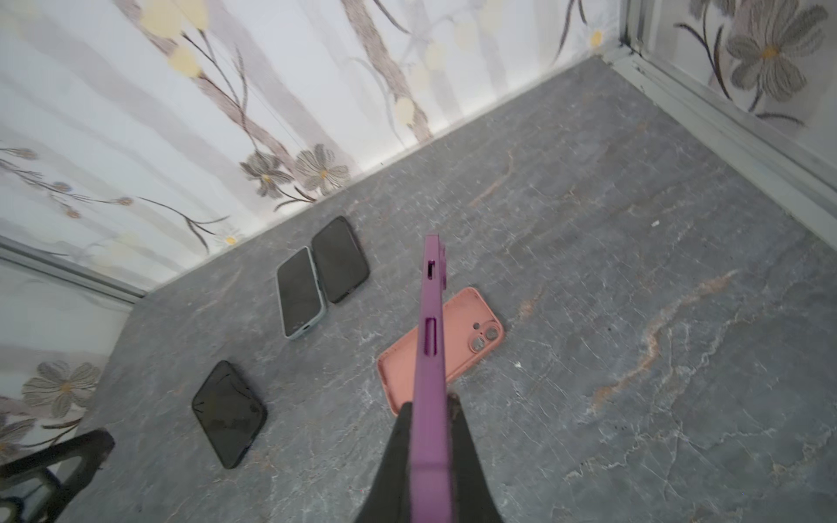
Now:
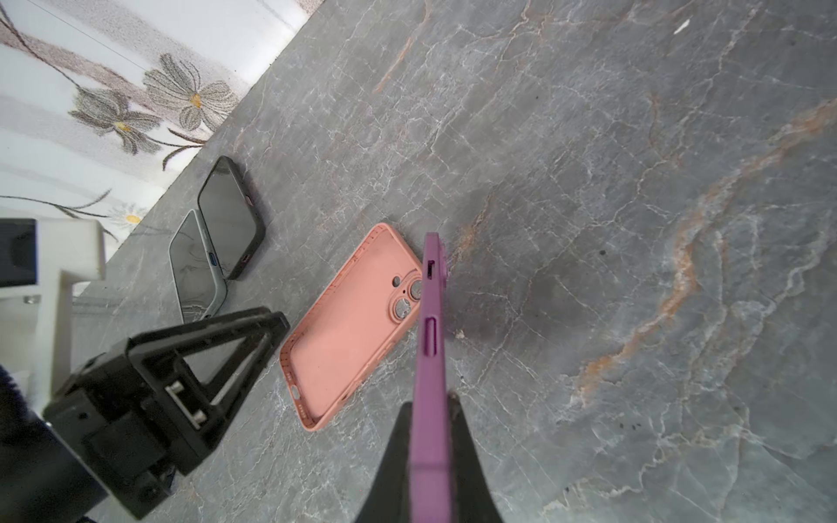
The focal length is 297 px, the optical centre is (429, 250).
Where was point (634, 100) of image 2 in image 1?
[630, 253]
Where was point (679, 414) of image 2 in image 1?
[647, 422]
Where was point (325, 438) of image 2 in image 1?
hidden
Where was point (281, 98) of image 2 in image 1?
[393, 189]
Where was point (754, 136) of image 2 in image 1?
[688, 285]
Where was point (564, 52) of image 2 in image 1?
[593, 217]
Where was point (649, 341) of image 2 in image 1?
[633, 381]
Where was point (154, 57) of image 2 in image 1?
[312, 144]
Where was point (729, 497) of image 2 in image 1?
[672, 469]
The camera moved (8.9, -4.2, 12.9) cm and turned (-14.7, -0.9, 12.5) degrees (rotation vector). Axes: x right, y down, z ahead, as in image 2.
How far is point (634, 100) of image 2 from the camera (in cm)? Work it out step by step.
In image 1: (630, 253)
Lens distortion: small, but non-square pixels can throw off triangulation
Depth ≈ 16.5 cm
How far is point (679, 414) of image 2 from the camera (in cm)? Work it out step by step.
In image 1: (647, 422)
Lens distortion: small, but non-square pixels can throw off triangulation
Depth ≈ 13.1 cm
